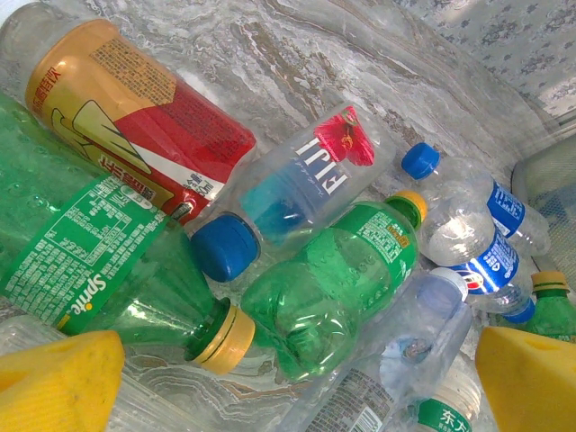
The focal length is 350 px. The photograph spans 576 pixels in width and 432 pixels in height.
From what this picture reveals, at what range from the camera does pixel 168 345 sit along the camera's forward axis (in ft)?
0.487

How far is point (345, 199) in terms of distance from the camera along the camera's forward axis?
0.684ft

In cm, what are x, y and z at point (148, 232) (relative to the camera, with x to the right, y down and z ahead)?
(-5.5, 0.6, 13.3)

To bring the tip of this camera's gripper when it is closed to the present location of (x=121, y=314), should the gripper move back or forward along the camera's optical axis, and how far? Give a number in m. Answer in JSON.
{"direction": "forward", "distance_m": 0.035}

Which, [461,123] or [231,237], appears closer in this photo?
[231,237]

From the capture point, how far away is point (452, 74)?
0.469 metres

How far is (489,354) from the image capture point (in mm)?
87

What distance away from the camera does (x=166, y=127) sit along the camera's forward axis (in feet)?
0.505

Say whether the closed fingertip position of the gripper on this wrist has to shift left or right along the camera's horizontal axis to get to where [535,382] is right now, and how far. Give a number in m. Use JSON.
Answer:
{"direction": "right", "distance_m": 0.048}

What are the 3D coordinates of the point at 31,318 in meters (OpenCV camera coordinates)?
(-0.114, 0.045, 0.153)

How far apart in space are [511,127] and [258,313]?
0.525 metres

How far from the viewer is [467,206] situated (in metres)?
0.263

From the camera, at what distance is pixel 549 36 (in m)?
0.538

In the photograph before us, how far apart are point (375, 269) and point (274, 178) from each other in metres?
0.074

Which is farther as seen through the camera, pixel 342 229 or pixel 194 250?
pixel 342 229

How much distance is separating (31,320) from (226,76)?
0.193m

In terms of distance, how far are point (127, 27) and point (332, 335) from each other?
22.6cm

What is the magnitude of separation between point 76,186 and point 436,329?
0.208 meters

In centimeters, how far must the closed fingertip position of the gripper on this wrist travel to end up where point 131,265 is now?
7.0

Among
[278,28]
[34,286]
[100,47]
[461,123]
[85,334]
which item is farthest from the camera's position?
[461,123]

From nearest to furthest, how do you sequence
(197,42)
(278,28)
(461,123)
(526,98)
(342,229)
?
(342,229), (197,42), (278,28), (461,123), (526,98)

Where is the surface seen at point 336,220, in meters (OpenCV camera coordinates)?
(0.026, 0.002, 0.214)

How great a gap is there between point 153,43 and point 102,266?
174 mm

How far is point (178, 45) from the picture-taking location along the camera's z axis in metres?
0.243

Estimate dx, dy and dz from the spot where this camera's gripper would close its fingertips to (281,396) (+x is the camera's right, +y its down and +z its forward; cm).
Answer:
(-0.8, 6.9, 11.0)

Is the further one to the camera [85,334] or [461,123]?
[461,123]

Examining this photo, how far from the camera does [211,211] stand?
6.67 inches
